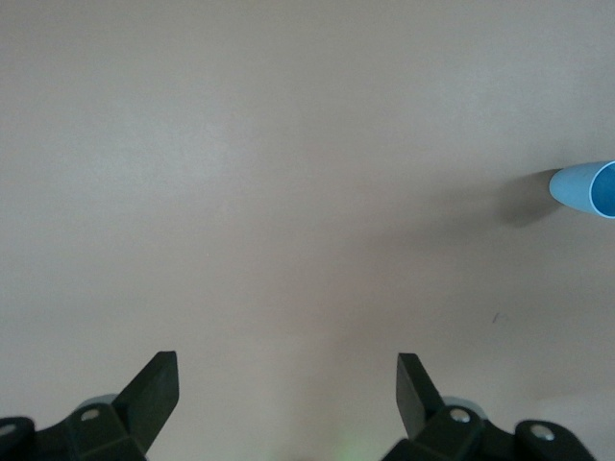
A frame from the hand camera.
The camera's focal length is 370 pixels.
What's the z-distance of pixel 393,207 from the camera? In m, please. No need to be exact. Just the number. 0.60
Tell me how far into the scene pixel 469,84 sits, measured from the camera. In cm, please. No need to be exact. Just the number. 56
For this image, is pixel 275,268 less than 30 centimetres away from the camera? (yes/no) No
